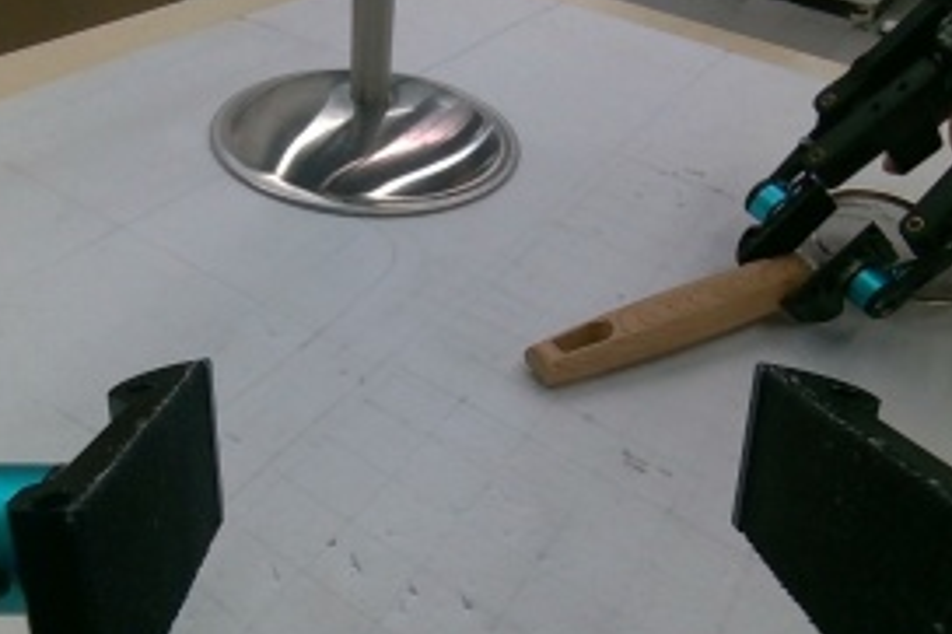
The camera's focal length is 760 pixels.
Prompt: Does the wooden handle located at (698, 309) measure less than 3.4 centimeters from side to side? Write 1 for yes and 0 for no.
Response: 1

